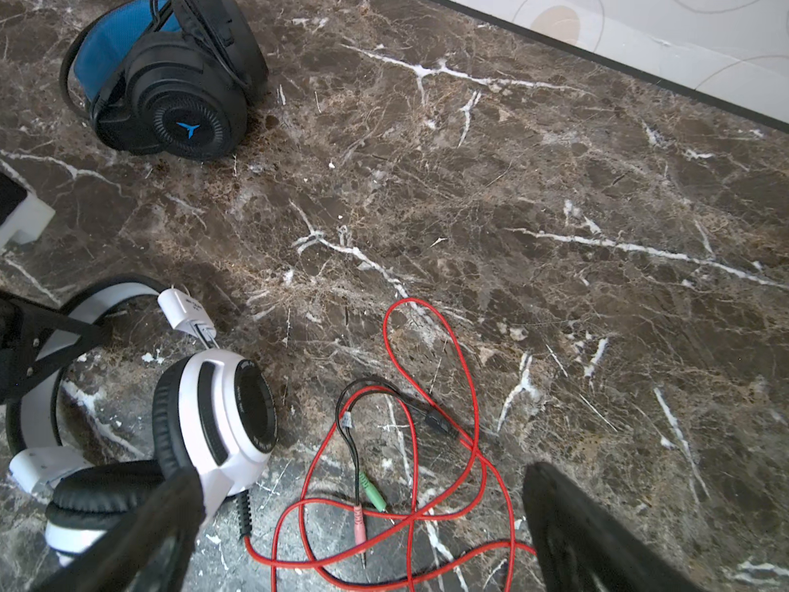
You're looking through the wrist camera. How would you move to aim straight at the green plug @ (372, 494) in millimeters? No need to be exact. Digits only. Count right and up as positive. 8, -175
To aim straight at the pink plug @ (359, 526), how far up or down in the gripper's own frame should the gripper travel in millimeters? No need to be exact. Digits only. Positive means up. -189
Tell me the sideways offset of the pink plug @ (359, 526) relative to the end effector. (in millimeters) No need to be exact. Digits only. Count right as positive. -2
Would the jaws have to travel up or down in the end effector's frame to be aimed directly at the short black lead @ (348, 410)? down
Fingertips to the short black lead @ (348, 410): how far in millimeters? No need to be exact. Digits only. 184
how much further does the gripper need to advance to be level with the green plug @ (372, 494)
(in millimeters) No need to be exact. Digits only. 112
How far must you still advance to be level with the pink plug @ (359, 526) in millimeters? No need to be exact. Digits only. 97
